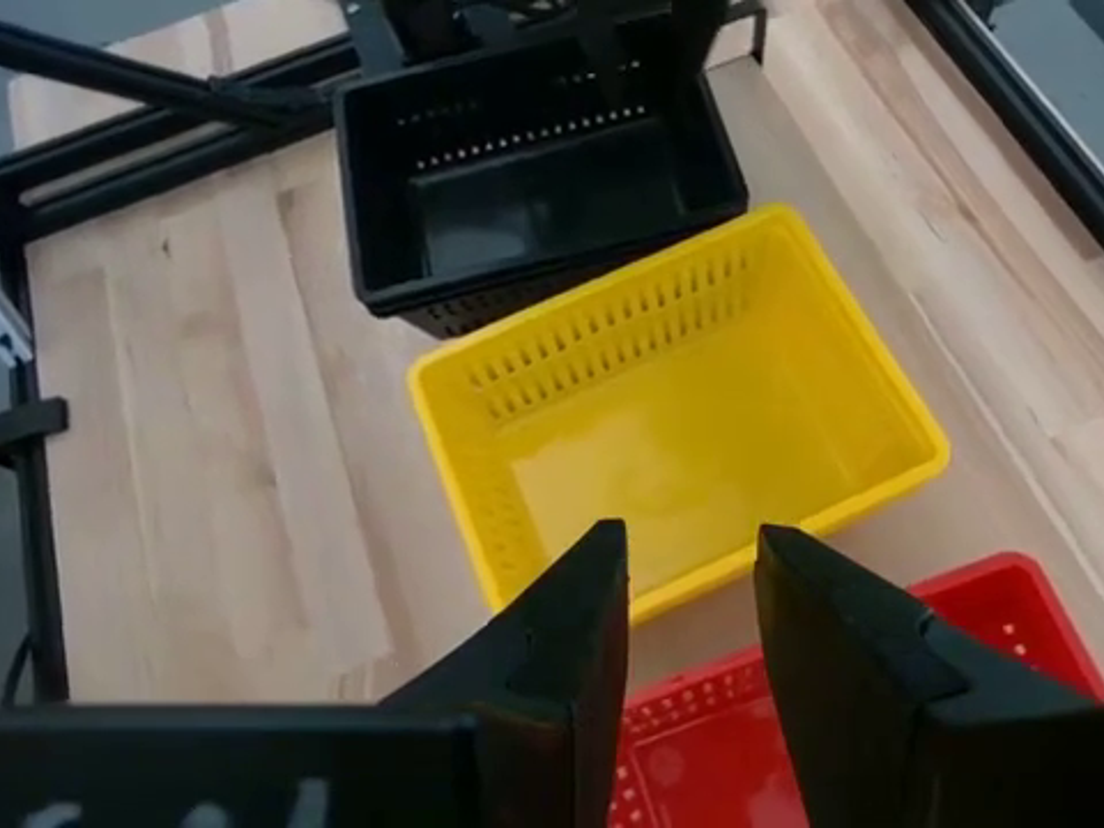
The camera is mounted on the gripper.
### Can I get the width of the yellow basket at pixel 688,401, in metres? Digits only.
0.151

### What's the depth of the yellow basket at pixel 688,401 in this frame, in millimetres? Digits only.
312

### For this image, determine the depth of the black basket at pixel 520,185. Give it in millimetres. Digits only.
371

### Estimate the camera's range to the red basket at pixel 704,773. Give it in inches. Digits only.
10.4

